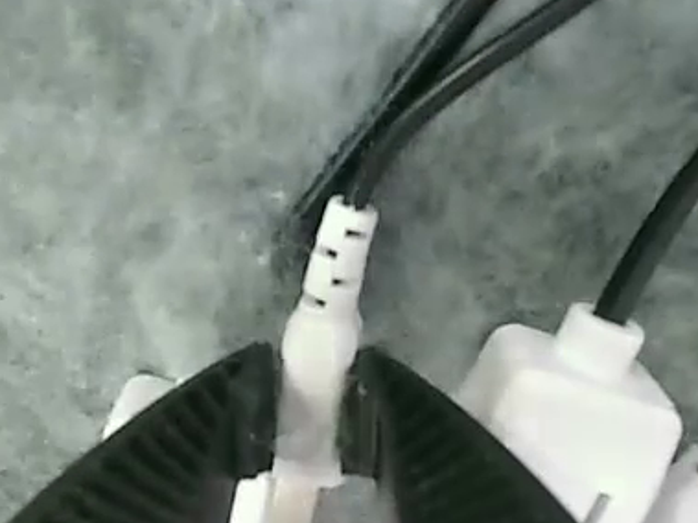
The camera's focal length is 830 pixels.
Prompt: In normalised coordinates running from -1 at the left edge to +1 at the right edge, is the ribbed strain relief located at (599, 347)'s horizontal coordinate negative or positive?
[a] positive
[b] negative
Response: a

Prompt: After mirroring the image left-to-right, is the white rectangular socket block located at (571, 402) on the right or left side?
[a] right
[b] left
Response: b

